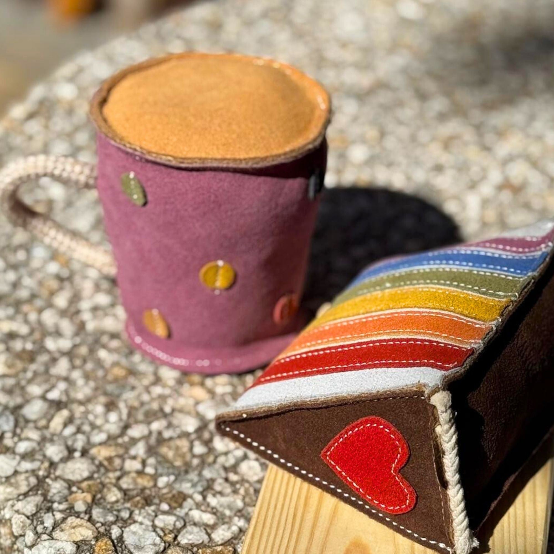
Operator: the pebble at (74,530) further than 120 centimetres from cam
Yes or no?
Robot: no
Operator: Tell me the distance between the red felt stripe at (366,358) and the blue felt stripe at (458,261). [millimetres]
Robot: About 75 millimetres apart.
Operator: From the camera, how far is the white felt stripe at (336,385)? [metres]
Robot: 0.464 metres from the camera.
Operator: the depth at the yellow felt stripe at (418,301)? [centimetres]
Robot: Maybe 49.2 centimetres.
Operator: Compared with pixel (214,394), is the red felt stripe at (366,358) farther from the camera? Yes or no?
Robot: no
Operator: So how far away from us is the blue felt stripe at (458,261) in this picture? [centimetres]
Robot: It's about 51.7 centimetres away.
